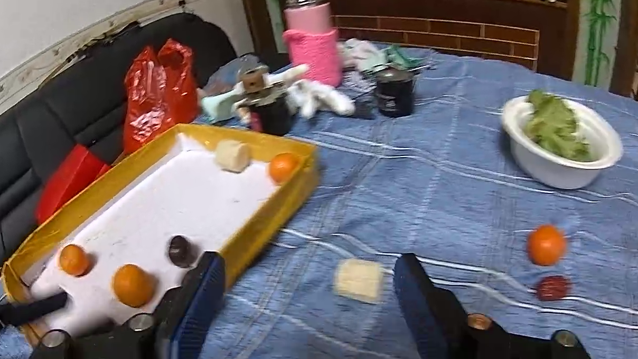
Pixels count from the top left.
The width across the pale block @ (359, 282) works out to 36mm.
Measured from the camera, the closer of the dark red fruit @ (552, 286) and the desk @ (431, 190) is the dark red fruit.
